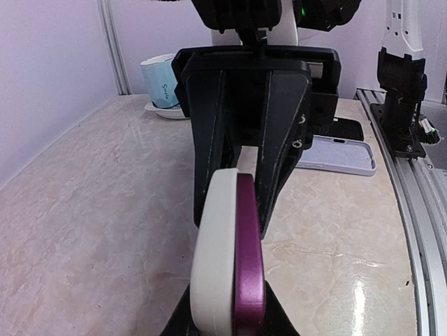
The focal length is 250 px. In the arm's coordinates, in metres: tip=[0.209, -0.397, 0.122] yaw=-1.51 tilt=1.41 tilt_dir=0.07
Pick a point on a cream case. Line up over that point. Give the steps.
Cream case: pixel (213, 260)
Where the gripper would land: (227, 290)
Offset right in the picture ≈ 0.000 m
Offset up in the picture ≈ -0.010 m (measured in the arm's xy plane; from this camera angle, the point appears above the landing spot)
Picture right, in the arm's axes = (cos(yaw), sin(yaw)) = (cos(-1.51), sin(-1.51)) = (0.061, -0.998)
Picture up, in the arm's axes = (-sin(yaw), cos(yaw)) = (0.998, 0.061)
Move = offset right × picture right + offset up × picture up = 0.000 × (0.061, -0.998) + (-0.010) × (0.998, 0.061) = (-0.010, -0.001) m
New position = tip + move = (0.209, -0.397) + (-0.010, -0.001) = (0.199, -0.398) m
Distance to move = √((-0.010)² + (-0.001)²) = 0.010 m
Lined up before the move (within 0.02 m)? 0.010 < 0.02, so yes
